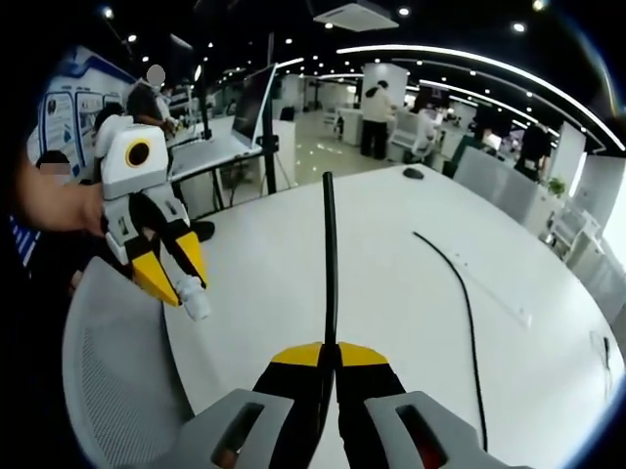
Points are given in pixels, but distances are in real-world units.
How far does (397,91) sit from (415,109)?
2639mm

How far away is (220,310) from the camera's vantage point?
0.302m

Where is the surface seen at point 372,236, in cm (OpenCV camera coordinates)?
(11.5, -1.5, 47.2)

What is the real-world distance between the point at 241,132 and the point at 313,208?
34.7 cm

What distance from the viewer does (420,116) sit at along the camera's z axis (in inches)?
85.96

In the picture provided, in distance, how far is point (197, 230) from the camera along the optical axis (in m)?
0.424

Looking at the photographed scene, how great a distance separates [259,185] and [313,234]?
76.31 inches

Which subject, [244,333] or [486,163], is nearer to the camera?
[244,333]

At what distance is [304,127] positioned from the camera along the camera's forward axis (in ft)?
14.857

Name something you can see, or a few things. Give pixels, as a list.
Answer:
- cable (328, 254)

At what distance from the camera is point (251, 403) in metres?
0.049

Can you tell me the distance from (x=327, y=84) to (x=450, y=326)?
6.310 metres

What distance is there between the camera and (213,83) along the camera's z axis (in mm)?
3351

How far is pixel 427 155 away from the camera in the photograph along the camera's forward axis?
282.3cm

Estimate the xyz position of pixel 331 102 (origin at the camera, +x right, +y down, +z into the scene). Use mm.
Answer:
(235, -3915, 4762)

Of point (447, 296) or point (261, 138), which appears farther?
point (261, 138)

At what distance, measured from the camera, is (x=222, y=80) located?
134.50 inches

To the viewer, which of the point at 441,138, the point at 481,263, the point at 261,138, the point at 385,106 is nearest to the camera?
the point at 481,263
